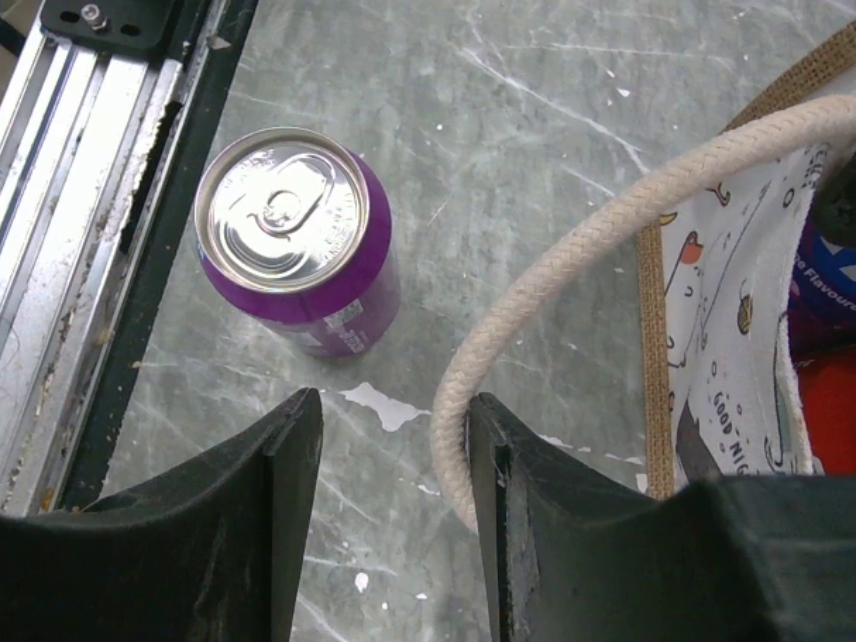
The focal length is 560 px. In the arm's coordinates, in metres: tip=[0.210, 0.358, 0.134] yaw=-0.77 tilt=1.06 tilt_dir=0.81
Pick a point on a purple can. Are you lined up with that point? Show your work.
Purple can: pixel (294, 217)
Going straight down, the gripper lands at: (412, 414)
Offset right in the image: about -0.034 m
Offset up in the image: about 0.055 m
Image right, in the arm's axes = (cos(yaw), sin(yaw)) = (cos(-0.77), sin(-0.77)) = (0.718, -0.696)
Image up, in the arm's axes = (-sin(yaw), cos(yaw)) = (0.696, 0.718)
Move = offset right * image right + offset up * image up = -0.034 * (0.718, -0.696) + 0.055 * (0.696, 0.718) = (0.014, 0.063) m
Goal = tip + move = (0.210, 0.358) + (0.014, 0.063) = (0.224, 0.421) m
Distance to move = sqrt(0.014^2 + 0.063^2) = 0.065 m
Lined up (within 0.02 m)? 0.065 >= 0.02, so no
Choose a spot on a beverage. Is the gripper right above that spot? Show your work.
Beverage: pixel (822, 288)
Going straight down, the gripper lands at: (412, 414)
Offset right in the image: about 0.130 m
Offset up in the image: about 0.035 m
Image right, in the arm's axes = (cos(yaw), sin(yaw)) = (cos(-0.77), sin(-0.77)) = (0.718, -0.696)
Image up, in the arm's axes = (-sin(yaw), cos(yaw)) = (0.696, 0.718)
Move = offset right * image right + offset up * image up = 0.130 * (0.718, -0.696) + 0.035 * (0.696, 0.718) = (0.118, -0.065) m
Goal = tip + move = (0.210, 0.358) + (0.118, -0.065) = (0.328, 0.293) m
Distance to move = sqrt(0.118^2 + (-0.065)^2) = 0.135 m
Lined up (within 0.02 m)? 0.135 >= 0.02, so no
